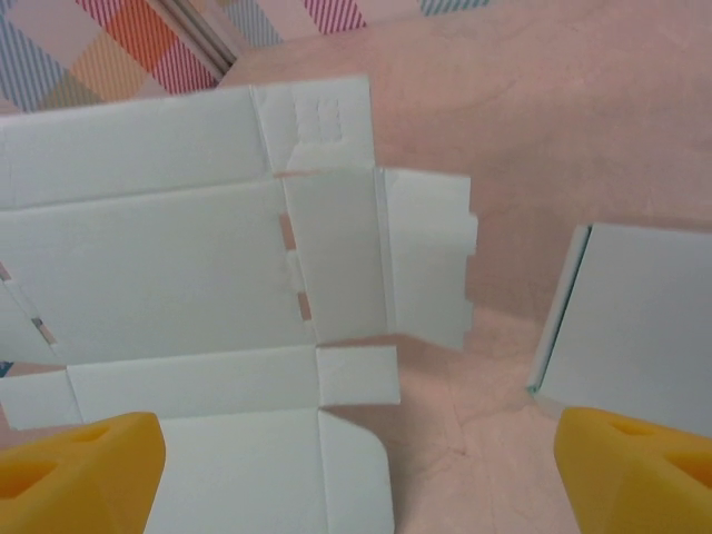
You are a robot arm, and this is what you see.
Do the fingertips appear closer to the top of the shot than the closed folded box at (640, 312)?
No.
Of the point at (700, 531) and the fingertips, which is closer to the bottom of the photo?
The point at (700, 531).
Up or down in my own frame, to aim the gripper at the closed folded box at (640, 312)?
Down.
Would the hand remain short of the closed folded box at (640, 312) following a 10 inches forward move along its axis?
No.
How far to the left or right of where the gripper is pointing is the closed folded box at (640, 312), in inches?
5.5 inches right.
